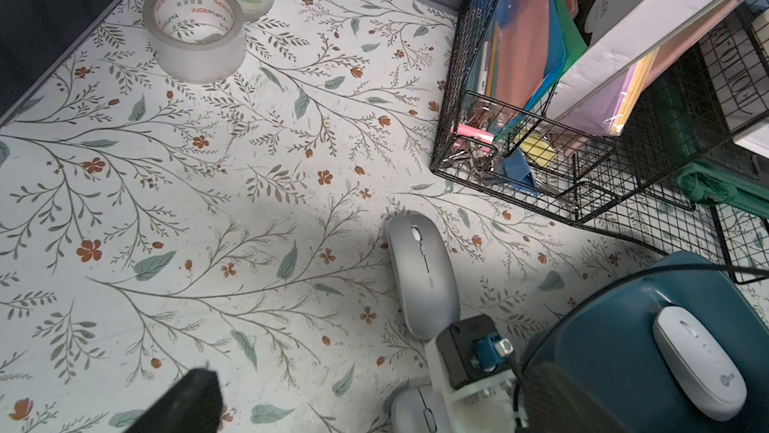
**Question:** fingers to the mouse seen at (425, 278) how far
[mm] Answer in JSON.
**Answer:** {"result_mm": 244}

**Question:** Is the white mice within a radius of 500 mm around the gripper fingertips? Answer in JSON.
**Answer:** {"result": true}

